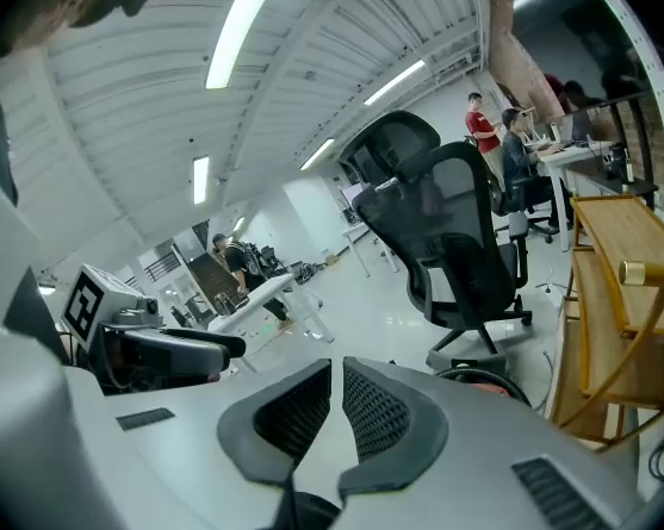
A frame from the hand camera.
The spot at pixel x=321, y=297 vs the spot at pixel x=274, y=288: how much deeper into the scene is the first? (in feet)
Roughly 5 feet
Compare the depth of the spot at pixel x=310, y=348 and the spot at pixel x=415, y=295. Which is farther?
The spot at pixel x=310, y=348
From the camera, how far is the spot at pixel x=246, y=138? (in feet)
Roughly 7 feet
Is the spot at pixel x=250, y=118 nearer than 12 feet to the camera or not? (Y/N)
Y
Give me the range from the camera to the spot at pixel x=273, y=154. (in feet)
Roughly 11 feet
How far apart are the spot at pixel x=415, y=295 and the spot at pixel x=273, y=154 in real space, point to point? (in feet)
Roughly 13 feet
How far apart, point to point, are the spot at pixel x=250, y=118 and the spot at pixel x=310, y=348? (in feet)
Roughly 10 feet
